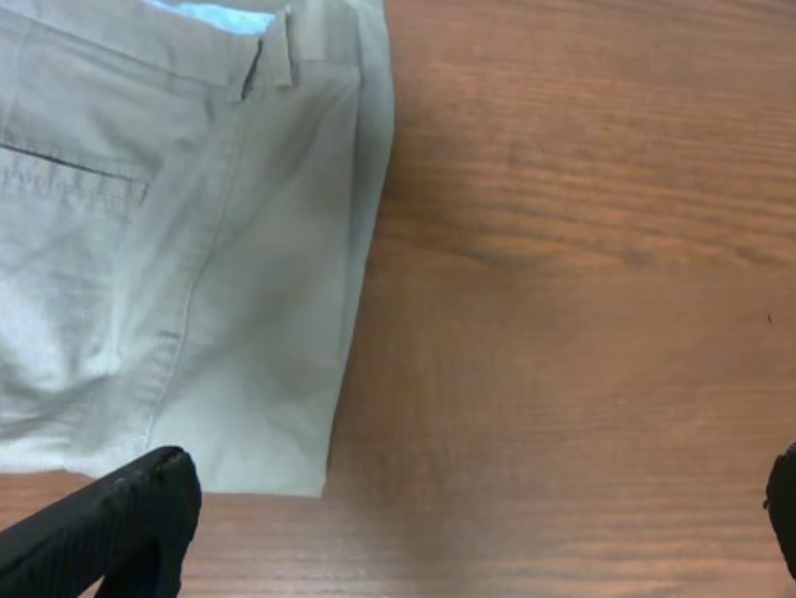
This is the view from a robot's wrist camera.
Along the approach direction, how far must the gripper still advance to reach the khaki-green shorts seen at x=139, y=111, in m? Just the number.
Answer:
0.247
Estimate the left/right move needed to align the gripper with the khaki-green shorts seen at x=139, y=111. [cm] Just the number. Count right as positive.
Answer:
-18.2
